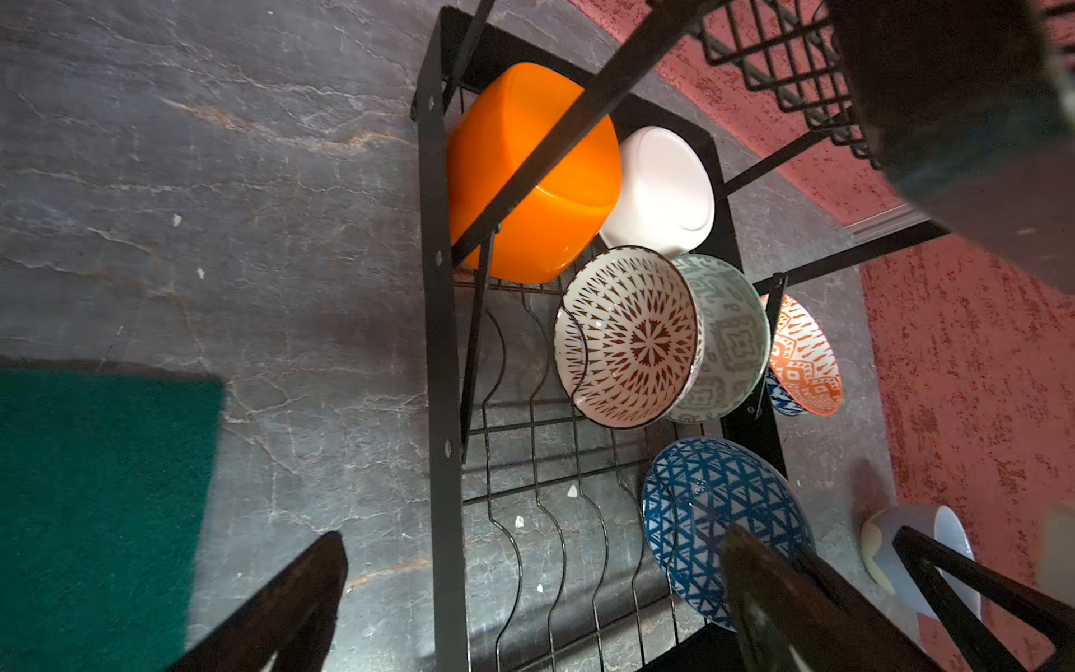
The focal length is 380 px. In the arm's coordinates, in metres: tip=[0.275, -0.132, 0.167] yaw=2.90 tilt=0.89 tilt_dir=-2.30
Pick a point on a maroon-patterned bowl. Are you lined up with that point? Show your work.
Maroon-patterned bowl: at (628, 343)
Going straight down, the gripper lands at: (394, 496)
Gap right in the picture ≈ 0.157 m
Gap up in the picture ≈ 0.099 m
Picture right, in the arm's axes = (cos(yaw), sin(yaw)) = (cos(2.90), sin(2.90)) = (-0.971, 0.239)
Picture up, in the arm's axes = (-sin(yaw), cos(yaw)) = (-0.239, -0.971)
Move = gap right × picture right + gap up × picture up = 0.157 × (-0.971, 0.239) + 0.099 × (-0.239, -0.971) = (-0.176, -0.059) m
Goal = tip + move = (0.275, -0.132) + (-0.176, -0.059) = (0.099, -0.191) m
Length of the move = √((-0.176)² + (-0.059)²) = 0.186 m
Lined up (within 0.02 m)? 0.186 ≥ 0.02, so no
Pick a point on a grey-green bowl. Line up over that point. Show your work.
Grey-green bowl: at (732, 343)
Going straight down, the gripper lands at: (394, 496)
Gap right in the picture ≈ 0.231 m
Gap up in the picture ≈ 0.100 m
Picture right, in the arm's axes = (cos(yaw), sin(yaw)) = (cos(2.90), sin(2.90)) = (-0.971, 0.239)
Picture up, in the arm's axes = (-sin(yaw), cos(yaw)) = (-0.239, -0.971)
Move = gap right × picture right + gap up × picture up = 0.231 × (-0.971, 0.239) + 0.100 × (-0.239, -0.971) = (-0.248, -0.042) m
Goal = tip + move = (0.275, -0.132) + (-0.248, -0.042) = (0.027, -0.174) m
Length of the move = √((-0.248)² + (-0.042)²) = 0.252 m
Already lined up (within 0.02 m)? 0.252 ≥ 0.02, so no
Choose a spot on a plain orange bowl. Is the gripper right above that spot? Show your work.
Plain orange bowl: at (569, 222)
Going straight down, the gripper lands at: (394, 496)
Gap right in the picture ≈ 0.064 m
Gap up in the picture ≈ 0.141 m
Picture right, in the arm's axes = (cos(yaw), sin(yaw)) = (cos(2.90), sin(2.90)) = (-0.971, 0.239)
Picture up, in the arm's axes = (-sin(yaw), cos(yaw)) = (-0.239, -0.971)
Move = gap right × picture right + gap up × picture up = 0.064 × (-0.971, 0.239) + 0.141 × (-0.239, -0.971) = (-0.096, -0.122) m
Goal = tip + move = (0.275, -0.132) + (-0.096, -0.122) = (0.179, -0.254) m
Length of the move = √((-0.096)² + (-0.122)²) = 0.155 m
Lined up (within 0.02 m)? 0.155 ≥ 0.02, so no
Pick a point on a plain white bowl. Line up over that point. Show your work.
Plain white bowl: at (662, 186)
Going straight down, the gripper lands at: (394, 496)
Gap right in the picture ≈ 0.165 m
Gap up in the picture ≈ 0.209 m
Picture right, in the arm's axes = (cos(yaw), sin(yaw)) = (cos(2.90), sin(2.90)) = (-0.971, 0.239)
Picture up, in the arm's axes = (-sin(yaw), cos(yaw)) = (-0.239, -0.971)
Move = gap right × picture right + gap up × picture up = 0.165 × (-0.971, 0.239) + 0.209 × (-0.239, -0.971) = (-0.210, -0.164) m
Goal = tip + move = (0.275, -0.132) + (-0.210, -0.164) = (0.065, -0.296) m
Length of the move = √((-0.210)² + (-0.164)²) = 0.266 m
Already lined up (within 0.02 m)? 0.266 ≥ 0.02, so no
